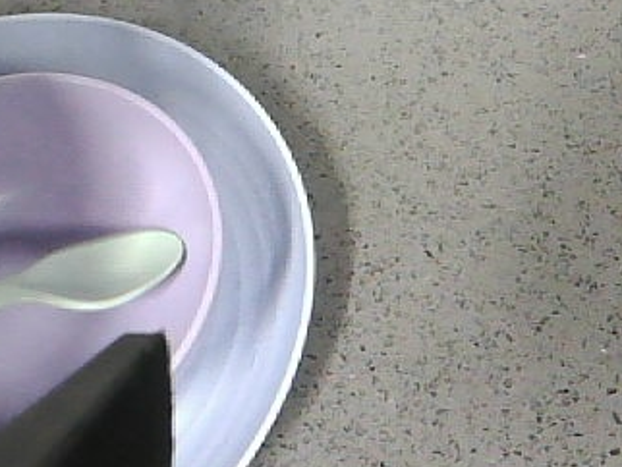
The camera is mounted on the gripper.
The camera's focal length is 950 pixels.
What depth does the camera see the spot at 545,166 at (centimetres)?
The spot at 545,166 sits about 36.2 centimetres away.
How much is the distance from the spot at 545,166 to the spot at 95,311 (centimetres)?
roughly 17.4 centimetres
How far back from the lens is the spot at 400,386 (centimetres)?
Roughly 33.6 centimetres.
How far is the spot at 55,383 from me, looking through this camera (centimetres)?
34.4 centimetres.
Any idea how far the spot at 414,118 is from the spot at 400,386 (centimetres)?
10.9 centimetres
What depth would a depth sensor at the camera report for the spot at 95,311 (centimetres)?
Its depth is about 35.0 centimetres.
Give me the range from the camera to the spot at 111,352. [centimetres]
I'd say 11.0 centimetres.
